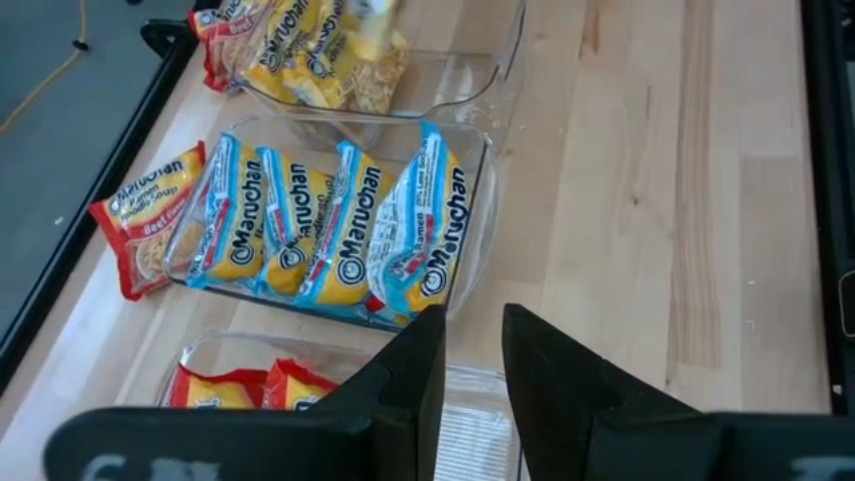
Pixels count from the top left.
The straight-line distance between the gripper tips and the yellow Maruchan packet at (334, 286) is 0.21 m.
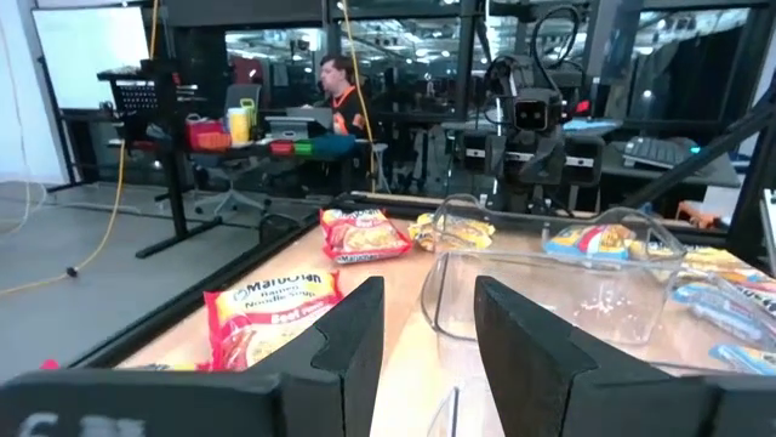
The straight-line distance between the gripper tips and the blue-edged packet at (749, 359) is 0.38 m.
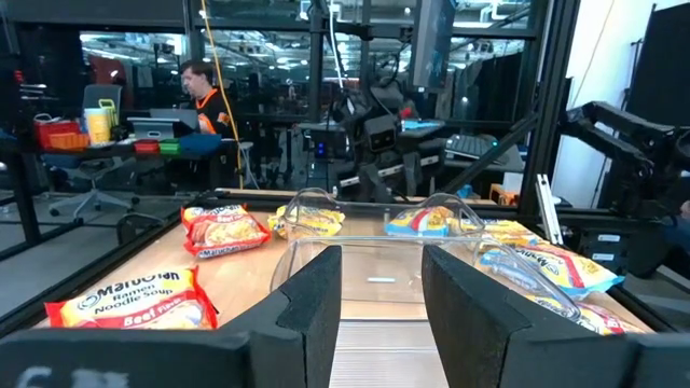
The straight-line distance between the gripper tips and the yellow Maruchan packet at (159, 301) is 0.33 m.
